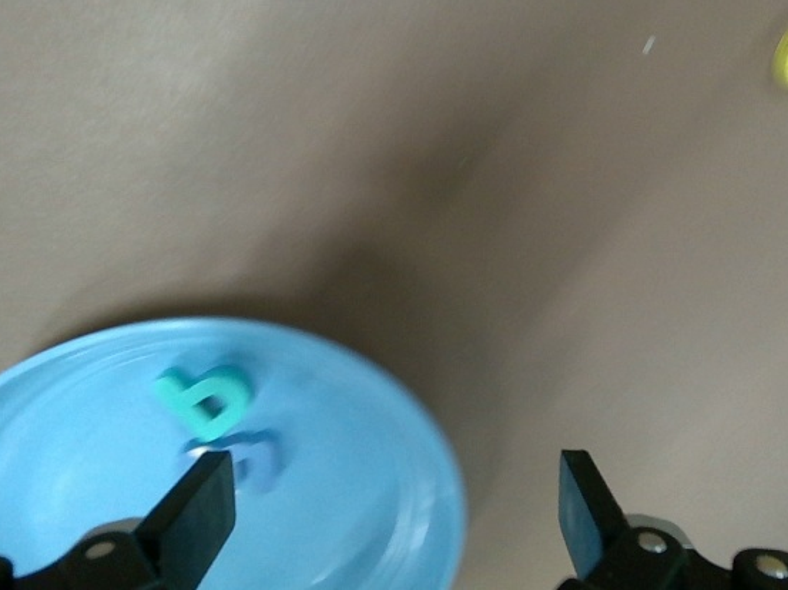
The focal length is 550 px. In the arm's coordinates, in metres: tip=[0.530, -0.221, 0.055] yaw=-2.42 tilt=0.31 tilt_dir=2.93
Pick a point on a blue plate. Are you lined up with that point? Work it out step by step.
Blue plate: at (351, 493)
Where the gripper would land: (384, 392)
Error right in the picture ≈ -0.014 m
Error up in the picture ≈ -0.055 m
Picture right, in the arm's axes = (cos(yaw), sin(yaw)) = (cos(-2.42), sin(-2.42)) = (-0.751, -0.661)
Picture up, in the arm's axes = (-sin(yaw), cos(yaw)) = (0.661, -0.751)
Move = error right * picture right + error up * picture up = -0.014 * (-0.751, -0.661) + (-0.055) * (0.661, -0.751) = (-0.026, 0.051) m
Goal = tip + move = (0.530, -0.221) + (-0.026, 0.051) = (0.504, -0.170) m
Length of the move = sqrt((-0.026)^2 + 0.051^2) = 0.057 m
Lined up (within 0.02 m)? 0.057 >= 0.02, so no
